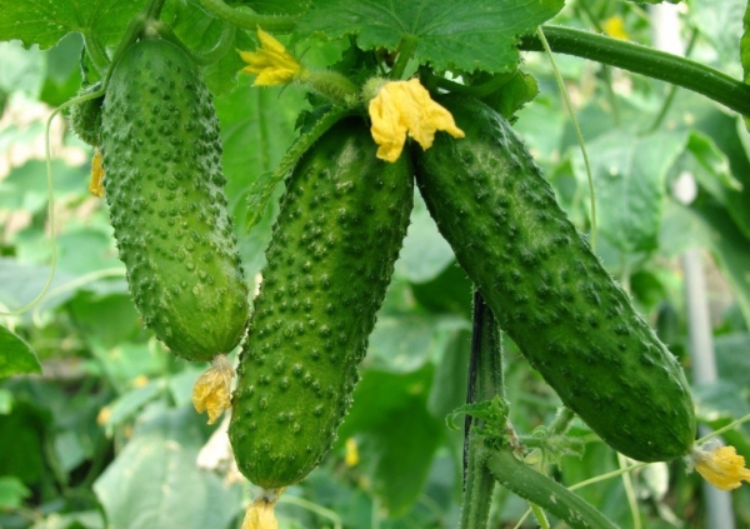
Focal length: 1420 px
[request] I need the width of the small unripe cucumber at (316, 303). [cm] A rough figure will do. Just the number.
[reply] 3
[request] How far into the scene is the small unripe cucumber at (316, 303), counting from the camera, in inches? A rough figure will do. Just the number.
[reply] 15
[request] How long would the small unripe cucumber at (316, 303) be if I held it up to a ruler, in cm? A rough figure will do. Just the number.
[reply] 10
